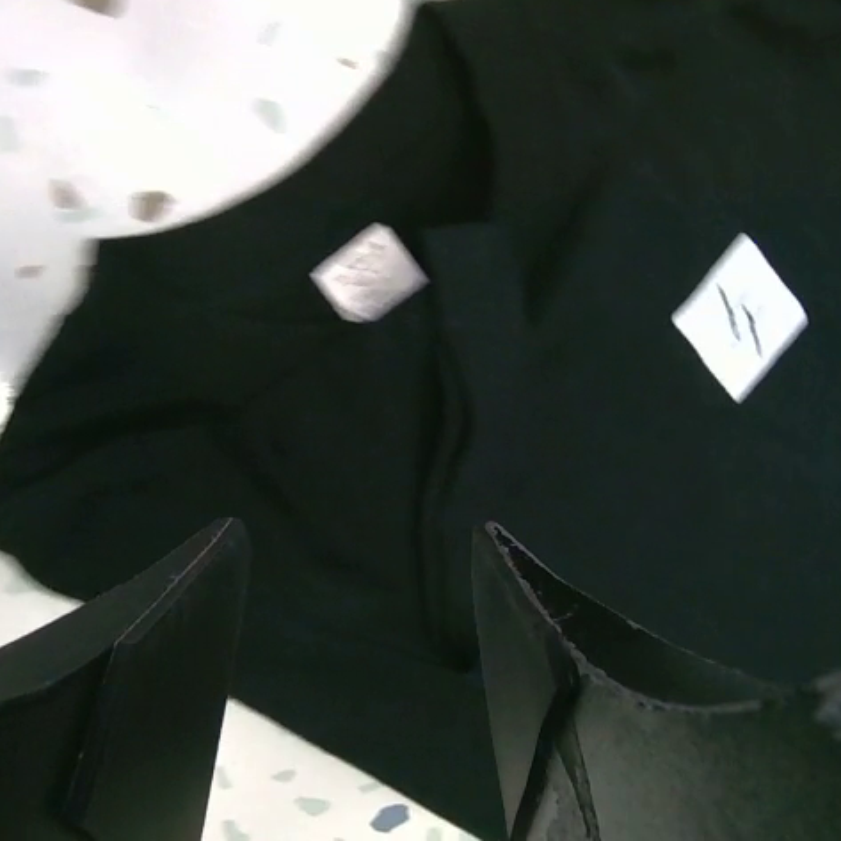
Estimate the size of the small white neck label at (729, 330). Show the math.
True size ≈ 4.9 cm
Edges: (703, 362), (778, 274)
Size in the image = sqrt((778 - 703)^2 + (362 - 274)^2) = 116 px
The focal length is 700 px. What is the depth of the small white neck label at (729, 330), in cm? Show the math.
Distance = focal length * true size / size in the image = 700 * 4.9 / 116 = 29.6 cm
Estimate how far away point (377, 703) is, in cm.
26.8
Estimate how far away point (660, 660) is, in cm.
7.6
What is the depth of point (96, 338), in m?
0.220
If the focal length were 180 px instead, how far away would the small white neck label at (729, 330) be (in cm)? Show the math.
Distance = focal length * true size / size in the image = 180 * 4.9 / 116 = 7.6 cm
